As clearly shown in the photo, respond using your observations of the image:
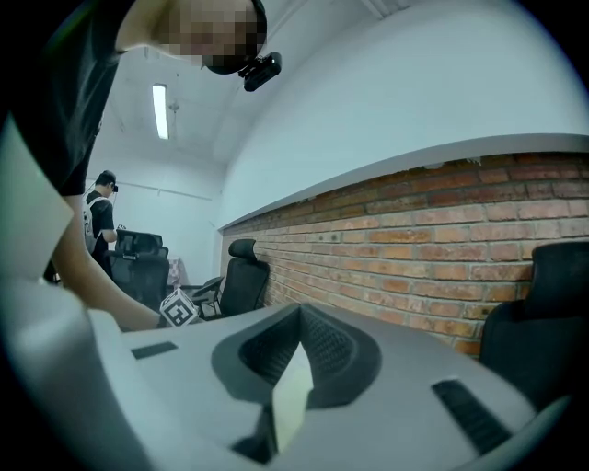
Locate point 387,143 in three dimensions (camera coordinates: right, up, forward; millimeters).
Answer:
(294, 288, 353)

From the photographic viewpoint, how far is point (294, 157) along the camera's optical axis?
30.16 inches

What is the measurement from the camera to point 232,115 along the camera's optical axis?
1776 millimetres

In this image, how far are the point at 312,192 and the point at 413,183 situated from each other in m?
0.46

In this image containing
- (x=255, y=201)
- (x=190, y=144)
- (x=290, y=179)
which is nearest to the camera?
(x=290, y=179)

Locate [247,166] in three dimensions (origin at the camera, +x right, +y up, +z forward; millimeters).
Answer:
(-625, 838, 1600)

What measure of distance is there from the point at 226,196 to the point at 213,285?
5.511 feet

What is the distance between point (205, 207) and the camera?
289.2 cm

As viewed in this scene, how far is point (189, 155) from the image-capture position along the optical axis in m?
2.64

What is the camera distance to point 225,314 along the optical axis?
109.6 centimetres

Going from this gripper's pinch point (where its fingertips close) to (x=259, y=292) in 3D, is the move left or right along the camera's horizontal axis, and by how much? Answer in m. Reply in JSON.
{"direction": "left", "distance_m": 0.290}

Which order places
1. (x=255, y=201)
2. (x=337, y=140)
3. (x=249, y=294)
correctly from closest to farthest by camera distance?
(x=337, y=140), (x=249, y=294), (x=255, y=201)

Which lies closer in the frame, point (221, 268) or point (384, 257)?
point (384, 257)

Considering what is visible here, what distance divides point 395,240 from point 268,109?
207.8cm

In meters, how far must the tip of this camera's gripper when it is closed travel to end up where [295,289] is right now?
0.78

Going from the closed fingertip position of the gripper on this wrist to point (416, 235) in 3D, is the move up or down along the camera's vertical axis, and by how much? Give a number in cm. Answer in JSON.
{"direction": "up", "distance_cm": 4.7}

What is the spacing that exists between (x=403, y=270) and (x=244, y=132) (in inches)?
118.33

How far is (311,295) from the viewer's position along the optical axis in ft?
2.36

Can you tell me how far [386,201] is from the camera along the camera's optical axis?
1.574ft

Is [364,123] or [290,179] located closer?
[364,123]

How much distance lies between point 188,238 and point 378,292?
137.74 inches

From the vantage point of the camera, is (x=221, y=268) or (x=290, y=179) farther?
(x=221, y=268)

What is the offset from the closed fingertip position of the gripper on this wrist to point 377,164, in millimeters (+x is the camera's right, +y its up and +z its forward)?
(276, 282, 287)

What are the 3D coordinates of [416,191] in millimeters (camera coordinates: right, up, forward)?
(427, 148, 393)

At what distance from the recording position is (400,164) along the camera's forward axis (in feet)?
1.19

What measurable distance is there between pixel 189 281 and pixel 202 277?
0.33 m

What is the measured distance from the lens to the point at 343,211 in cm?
63.6
